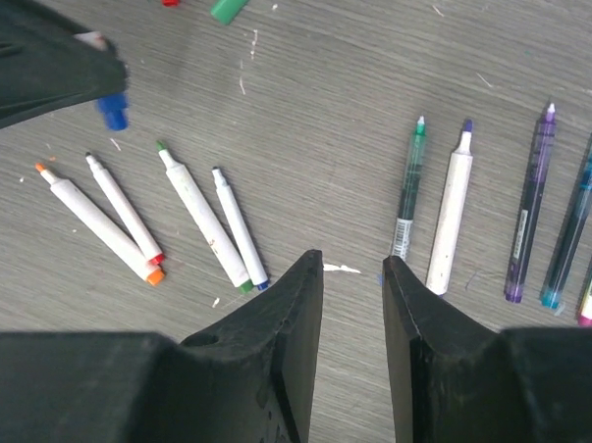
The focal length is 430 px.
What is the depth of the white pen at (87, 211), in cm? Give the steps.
Physical span: about 11.2 cm
Edge pixels: (38, 164), (159, 281)
Span in the image = sqrt((159 - 38)^2 + (281 - 164)^2) = 168 px
Distance from the camera = focal length * physical span / span in the image = 430 * 11.2 / 168 = 28.7 cm
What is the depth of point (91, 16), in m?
0.263
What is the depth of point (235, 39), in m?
0.257
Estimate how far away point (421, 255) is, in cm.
26.9
